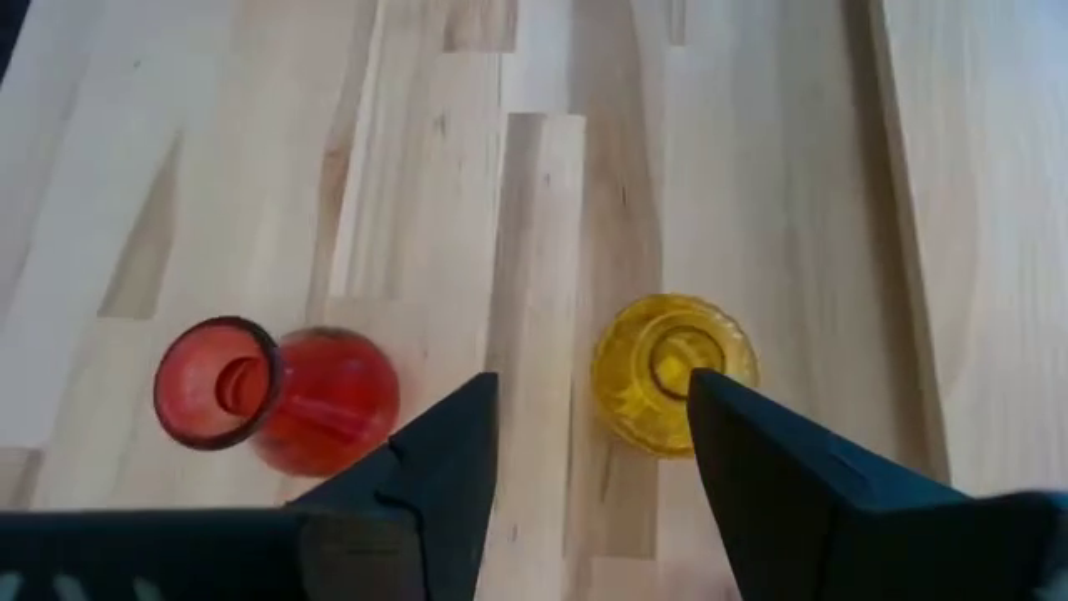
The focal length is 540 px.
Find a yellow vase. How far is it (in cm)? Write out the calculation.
Location: (671, 371)
Edges: (610, 431), (723, 312)
Span in pixels = √((723 - 610)² + (431 - 312)²) = 164 px
True span ≈ 5.8 cm
Distance from the camera = focal length × true span / span in pixels = 540 × 5.8 / 164 = 19.1 cm
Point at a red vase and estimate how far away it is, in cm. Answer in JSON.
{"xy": [276, 384], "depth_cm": 17.2}
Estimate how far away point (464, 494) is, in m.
0.076
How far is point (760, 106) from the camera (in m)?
0.301
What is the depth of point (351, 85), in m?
0.318
